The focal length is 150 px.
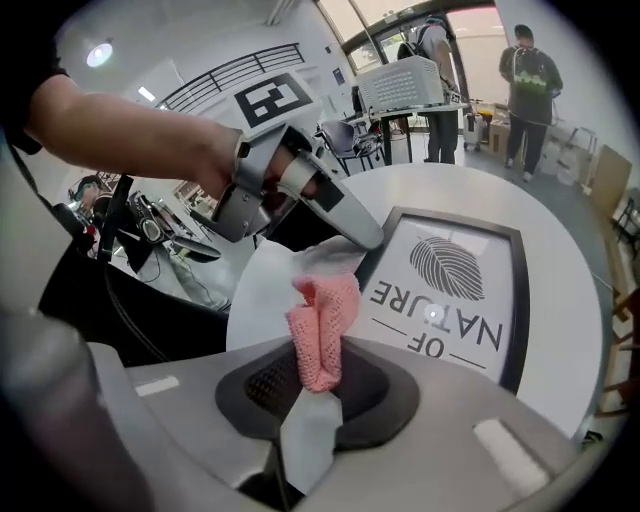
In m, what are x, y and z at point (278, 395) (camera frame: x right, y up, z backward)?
(-0.023, -0.075, -0.066)

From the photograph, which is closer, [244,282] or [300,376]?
[300,376]

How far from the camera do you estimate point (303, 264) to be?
200 mm

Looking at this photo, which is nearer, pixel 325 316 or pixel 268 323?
pixel 325 316

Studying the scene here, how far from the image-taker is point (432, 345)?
0.09 m

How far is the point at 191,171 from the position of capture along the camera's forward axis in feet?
0.33

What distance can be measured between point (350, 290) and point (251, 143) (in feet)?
0.41

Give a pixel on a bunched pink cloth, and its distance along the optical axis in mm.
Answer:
(323, 325), 89 mm

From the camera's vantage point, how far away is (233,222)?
0.13 metres

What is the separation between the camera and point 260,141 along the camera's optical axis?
8.8cm

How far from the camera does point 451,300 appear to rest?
96 mm

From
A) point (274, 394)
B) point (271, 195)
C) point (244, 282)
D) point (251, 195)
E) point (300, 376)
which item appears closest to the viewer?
point (274, 394)

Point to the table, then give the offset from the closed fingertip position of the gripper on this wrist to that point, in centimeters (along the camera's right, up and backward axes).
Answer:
(451,190), offset (20.3, 15.8, -6.7)

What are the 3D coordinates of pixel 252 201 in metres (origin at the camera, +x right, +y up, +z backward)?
(-0.059, 0.052, -0.122)

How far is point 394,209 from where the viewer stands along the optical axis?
0.597 feet

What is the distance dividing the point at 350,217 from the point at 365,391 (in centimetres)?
12.2

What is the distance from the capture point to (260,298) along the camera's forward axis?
19.2 cm

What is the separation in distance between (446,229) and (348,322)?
14.5cm

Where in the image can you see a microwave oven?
(406, 80)

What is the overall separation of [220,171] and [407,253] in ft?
0.61
